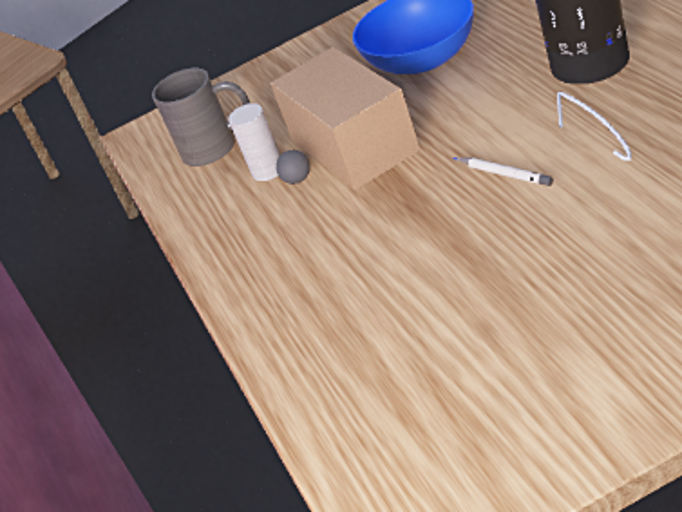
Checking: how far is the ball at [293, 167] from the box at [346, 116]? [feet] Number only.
0.3
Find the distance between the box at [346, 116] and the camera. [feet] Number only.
4.2
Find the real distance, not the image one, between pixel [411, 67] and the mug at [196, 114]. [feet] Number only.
0.9
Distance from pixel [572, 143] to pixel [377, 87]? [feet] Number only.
0.7
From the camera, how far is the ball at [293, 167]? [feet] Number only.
4.3
